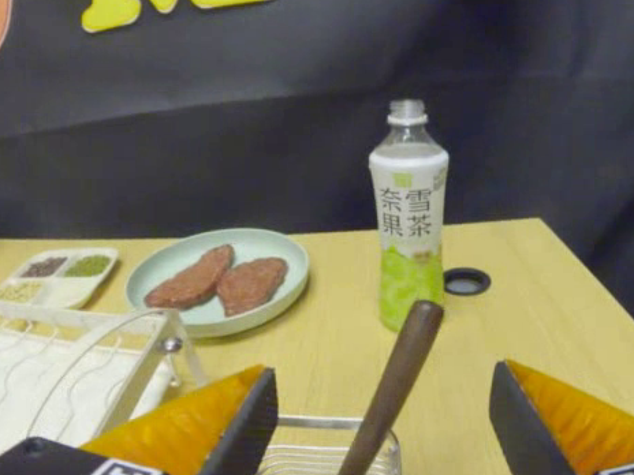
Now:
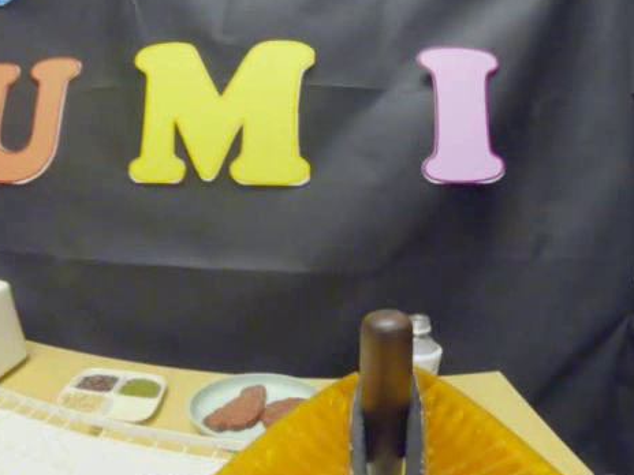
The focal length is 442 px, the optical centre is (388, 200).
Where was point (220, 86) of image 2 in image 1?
out of view
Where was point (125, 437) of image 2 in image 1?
[51, 330]
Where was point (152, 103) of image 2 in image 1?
out of view
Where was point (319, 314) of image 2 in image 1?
[312, 147]
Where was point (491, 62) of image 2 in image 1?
out of view
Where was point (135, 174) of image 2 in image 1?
[89, 23]
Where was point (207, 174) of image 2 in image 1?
[164, 5]
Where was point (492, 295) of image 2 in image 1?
[525, 123]
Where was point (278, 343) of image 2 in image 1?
[266, 191]
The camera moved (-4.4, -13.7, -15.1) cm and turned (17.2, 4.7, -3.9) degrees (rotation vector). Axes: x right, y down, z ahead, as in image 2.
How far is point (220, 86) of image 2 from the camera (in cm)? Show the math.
Same point in image 1: out of view, so can't triangulate
Estimated depth ≈ 75.0 cm
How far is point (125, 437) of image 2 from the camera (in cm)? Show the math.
Same point in image 1: (51, 330)
Lens distortion: too large to triangulate
Estimated depth ≈ 40.6 cm
